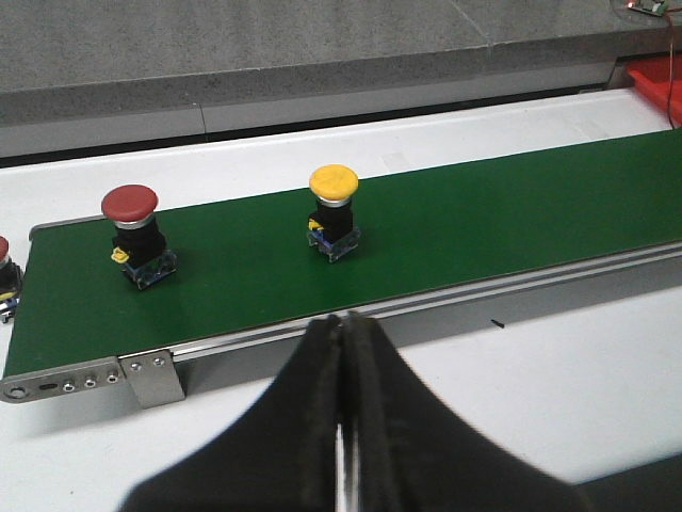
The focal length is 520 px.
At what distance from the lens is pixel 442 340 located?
46.2 centimetres

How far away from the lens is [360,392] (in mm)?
87

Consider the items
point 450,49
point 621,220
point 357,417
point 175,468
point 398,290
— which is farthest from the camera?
point 450,49

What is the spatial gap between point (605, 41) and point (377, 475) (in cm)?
77.8

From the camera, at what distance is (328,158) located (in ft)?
2.138

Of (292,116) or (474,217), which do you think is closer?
(474,217)

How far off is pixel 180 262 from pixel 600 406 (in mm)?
357

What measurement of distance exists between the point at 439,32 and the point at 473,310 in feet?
1.277

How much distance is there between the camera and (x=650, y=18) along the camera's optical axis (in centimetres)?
72.7

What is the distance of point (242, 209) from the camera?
480mm

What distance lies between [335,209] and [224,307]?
0.370 feet

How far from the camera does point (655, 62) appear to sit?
762 millimetres

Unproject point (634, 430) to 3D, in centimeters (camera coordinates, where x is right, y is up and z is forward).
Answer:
(22.6, -15.3, 40.6)

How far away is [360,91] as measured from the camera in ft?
2.200

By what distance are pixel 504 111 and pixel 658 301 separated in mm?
339

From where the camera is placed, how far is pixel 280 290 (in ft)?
1.350

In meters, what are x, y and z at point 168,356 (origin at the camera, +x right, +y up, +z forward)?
(-0.124, -0.089, 0.377)

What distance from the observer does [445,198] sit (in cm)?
49.2

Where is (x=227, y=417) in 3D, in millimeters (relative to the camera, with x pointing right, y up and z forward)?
(-89, -144, 410)

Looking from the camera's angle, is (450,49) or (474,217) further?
(450,49)

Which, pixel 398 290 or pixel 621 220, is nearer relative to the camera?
pixel 398 290

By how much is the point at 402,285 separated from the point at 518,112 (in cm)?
42.6

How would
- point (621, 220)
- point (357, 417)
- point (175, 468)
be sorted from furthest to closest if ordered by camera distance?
point (621, 220) > point (357, 417) > point (175, 468)
